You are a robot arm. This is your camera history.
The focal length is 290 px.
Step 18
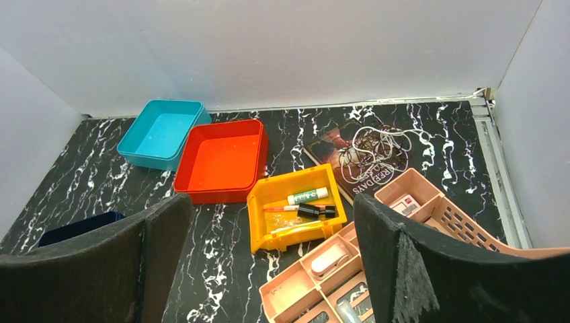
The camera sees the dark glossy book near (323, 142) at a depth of 26 in.
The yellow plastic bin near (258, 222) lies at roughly 22 in from the camera.
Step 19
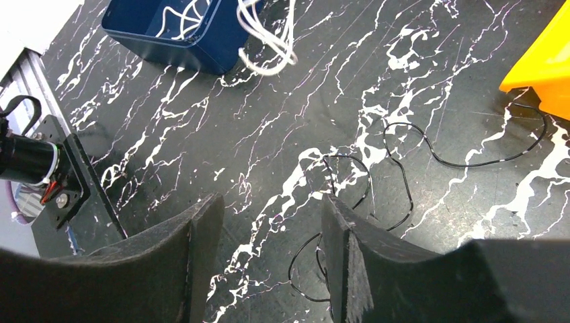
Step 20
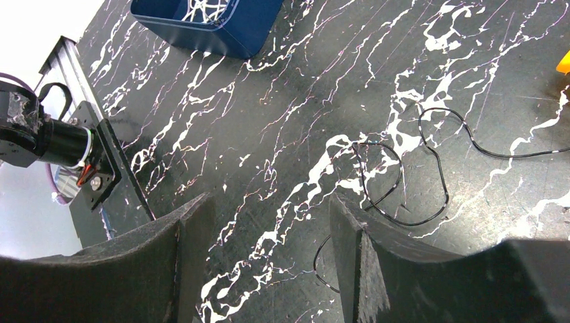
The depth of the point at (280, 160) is 11 in.
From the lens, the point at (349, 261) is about 4 in away.
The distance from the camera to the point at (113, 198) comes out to 15 in.
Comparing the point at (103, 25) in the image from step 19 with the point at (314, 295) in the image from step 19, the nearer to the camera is the point at (314, 295) in the image from step 19.
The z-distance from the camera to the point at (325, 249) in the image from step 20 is 9 in.
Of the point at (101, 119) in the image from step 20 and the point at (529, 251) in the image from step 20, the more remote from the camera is the point at (101, 119) in the image from step 20.
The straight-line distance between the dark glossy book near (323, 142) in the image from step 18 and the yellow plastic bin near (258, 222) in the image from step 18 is 9 in.
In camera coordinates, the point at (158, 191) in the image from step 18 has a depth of 27 in.
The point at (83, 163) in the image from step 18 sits 32 in from the camera.
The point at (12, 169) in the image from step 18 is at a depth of 30 in.
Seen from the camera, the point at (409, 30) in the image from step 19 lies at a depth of 10 in.
